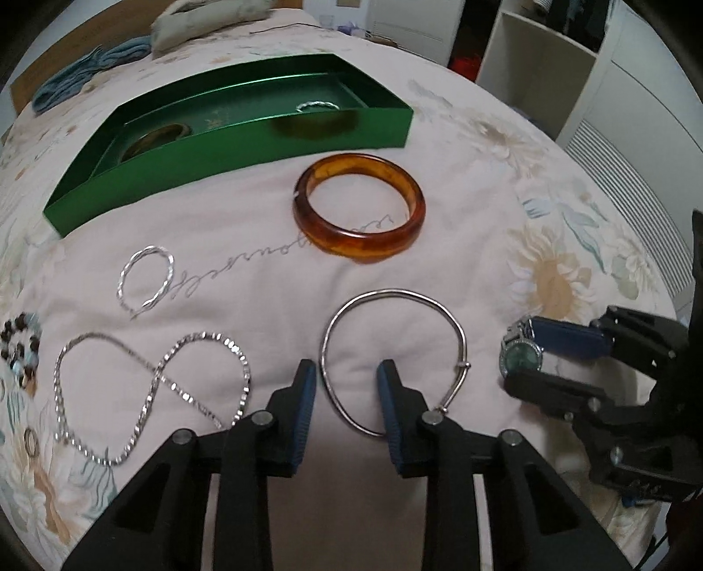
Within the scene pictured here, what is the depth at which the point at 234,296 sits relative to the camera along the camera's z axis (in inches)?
4.49

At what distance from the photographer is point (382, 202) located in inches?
5.91

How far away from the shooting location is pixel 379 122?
160mm

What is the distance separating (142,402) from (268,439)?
0.221 ft

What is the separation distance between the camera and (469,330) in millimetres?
118

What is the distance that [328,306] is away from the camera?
117mm

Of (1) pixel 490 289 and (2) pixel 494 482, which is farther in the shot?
(1) pixel 490 289

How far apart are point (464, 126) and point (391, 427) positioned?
0.27m

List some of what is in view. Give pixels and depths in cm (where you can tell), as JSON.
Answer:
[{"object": "silver chain necklace", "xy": [149, 386]}, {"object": "thin silver bangle", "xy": [395, 351]}, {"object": "green tray", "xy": [246, 145], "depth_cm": 14.4}, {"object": "bead bracelet", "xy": [19, 347]}, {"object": "amber bangle", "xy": [358, 209]}, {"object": "twisted silver bracelet", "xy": [146, 278]}]

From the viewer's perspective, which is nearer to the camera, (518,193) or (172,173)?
(172,173)

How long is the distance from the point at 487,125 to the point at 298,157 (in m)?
0.22

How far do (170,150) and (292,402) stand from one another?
160 mm

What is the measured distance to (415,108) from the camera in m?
0.22

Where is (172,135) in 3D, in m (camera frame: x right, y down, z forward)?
(-0.156, -0.143, 0.170)

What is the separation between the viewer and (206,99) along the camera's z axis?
224 mm

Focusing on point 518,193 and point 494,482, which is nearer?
point 494,482

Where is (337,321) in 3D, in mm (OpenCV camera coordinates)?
(-5, 11, 115)

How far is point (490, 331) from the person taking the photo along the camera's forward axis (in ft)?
0.39
